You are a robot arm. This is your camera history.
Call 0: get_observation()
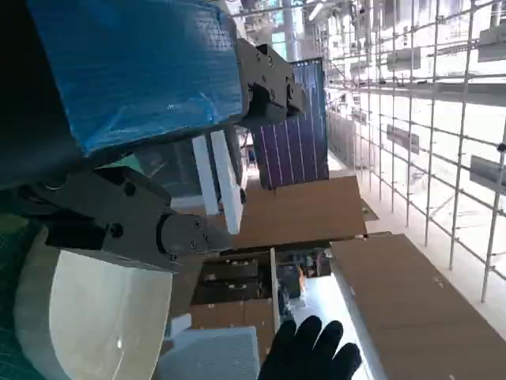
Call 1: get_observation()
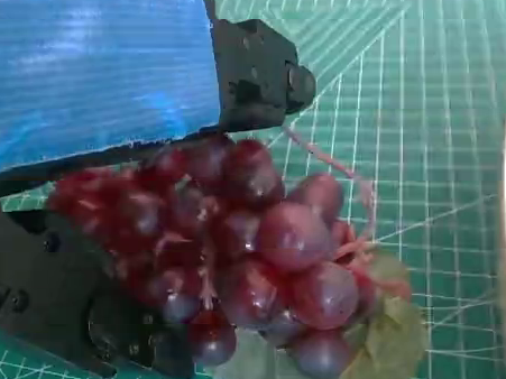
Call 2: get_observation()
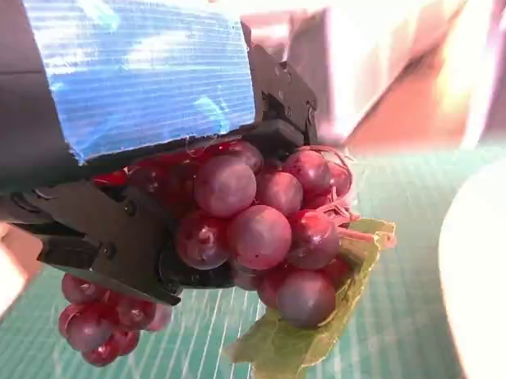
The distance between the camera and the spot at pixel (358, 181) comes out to 32.1 cm.
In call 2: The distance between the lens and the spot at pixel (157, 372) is 19.4 cm.
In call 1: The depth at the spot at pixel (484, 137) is 20.4 cm.
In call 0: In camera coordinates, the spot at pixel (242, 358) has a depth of 104.6 cm.
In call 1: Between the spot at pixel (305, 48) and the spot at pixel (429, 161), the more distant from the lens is the spot at pixel (305, 48).
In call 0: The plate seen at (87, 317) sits 33.8 cm from the camera.
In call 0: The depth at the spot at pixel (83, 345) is 32.4 cm.
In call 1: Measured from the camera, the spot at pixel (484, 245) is 17.1 cm away.
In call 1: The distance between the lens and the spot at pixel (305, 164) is 20.9 cm.
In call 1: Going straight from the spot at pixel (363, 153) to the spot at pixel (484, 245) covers 6.5 cm.
